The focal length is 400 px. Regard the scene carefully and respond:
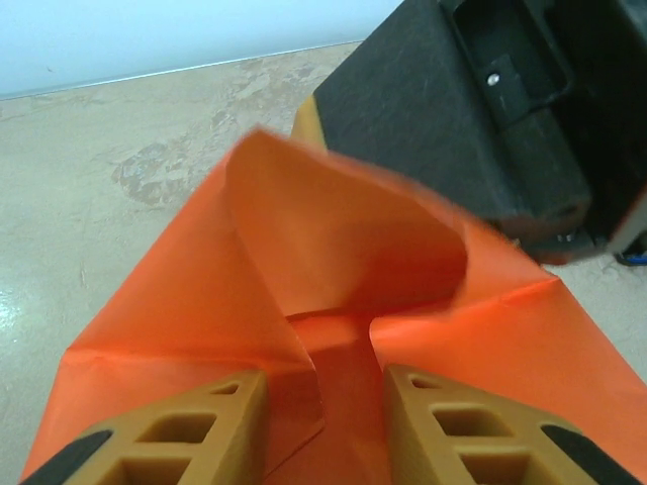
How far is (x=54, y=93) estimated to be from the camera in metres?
0.411

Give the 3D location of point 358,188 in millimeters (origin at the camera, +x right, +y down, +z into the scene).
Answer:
(8, -10, 78)

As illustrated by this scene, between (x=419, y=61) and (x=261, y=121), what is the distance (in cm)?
32.0

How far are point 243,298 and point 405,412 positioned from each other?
0.130ft

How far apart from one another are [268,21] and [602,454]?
546mm

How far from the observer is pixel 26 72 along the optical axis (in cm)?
45.8

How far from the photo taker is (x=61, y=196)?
1.079 ft

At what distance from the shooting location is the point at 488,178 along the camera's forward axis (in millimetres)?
71

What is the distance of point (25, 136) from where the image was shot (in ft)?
1.220

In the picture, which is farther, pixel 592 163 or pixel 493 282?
pixel 493 282

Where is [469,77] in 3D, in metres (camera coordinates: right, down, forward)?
(0.031, -0.034, 0.082)

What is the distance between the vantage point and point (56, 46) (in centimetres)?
44.6

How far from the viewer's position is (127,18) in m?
0.444

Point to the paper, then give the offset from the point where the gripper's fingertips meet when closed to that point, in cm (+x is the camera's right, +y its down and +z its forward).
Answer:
(334,231), offset (0.2, -3.6, -0.8)

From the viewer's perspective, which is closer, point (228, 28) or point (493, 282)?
point (493, 282)

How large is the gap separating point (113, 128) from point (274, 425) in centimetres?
37.4

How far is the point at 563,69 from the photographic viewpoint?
0.072 m

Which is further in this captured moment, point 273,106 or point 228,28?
point 228,28
